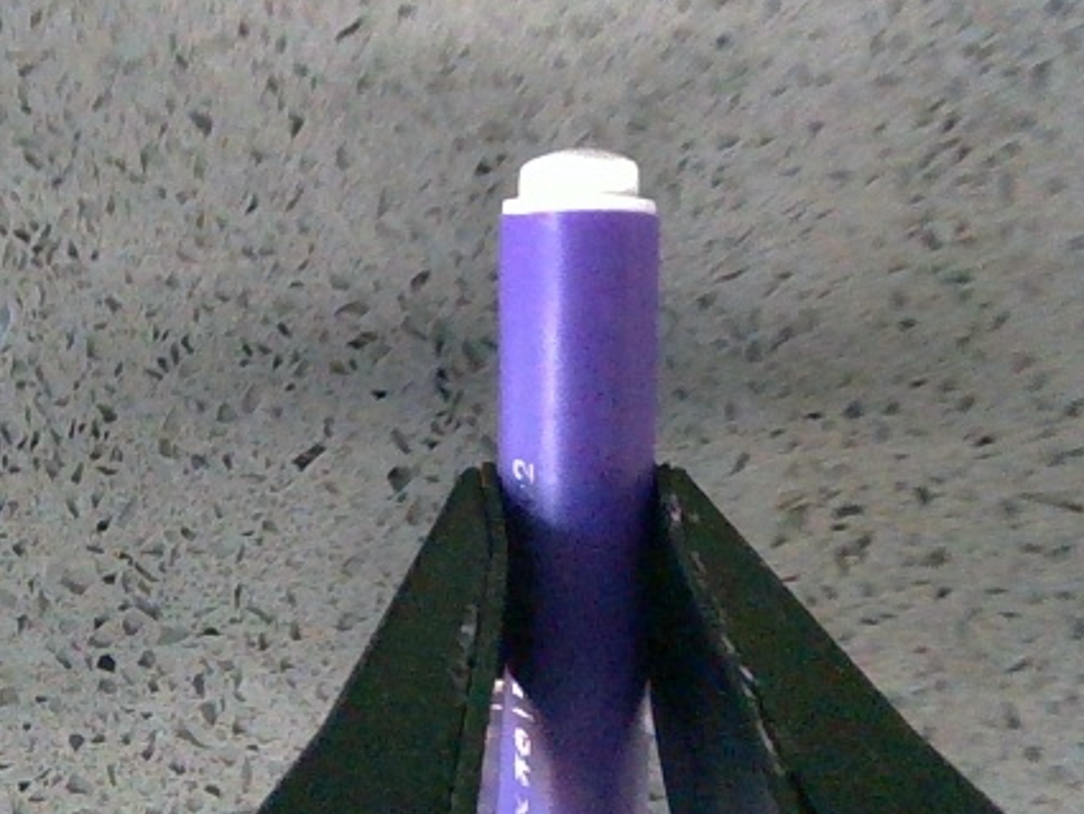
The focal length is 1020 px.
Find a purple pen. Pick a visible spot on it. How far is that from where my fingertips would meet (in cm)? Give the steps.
Where the fingertips would meet: pixel (560, 509), depth ~ 10.2 cm
Purple pen: pixel (577, 228), depth ~ 8.9 cm
Ahead = object depth - fingertip depth = 8.9 - 10.2 = -1.3 cm
Right of the fingertips ~ 0.0 cm
Down from the fingertips ~ -2.7 cm
Straight-line distance = sqrt(ahead**2 + right**2 + down**2) = sqrt((-1.3)**2 + 0.0**2 + (-2.7)**2) = 3.0 cm
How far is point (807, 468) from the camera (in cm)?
12.1
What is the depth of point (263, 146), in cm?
12.3
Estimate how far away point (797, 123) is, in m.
0.124
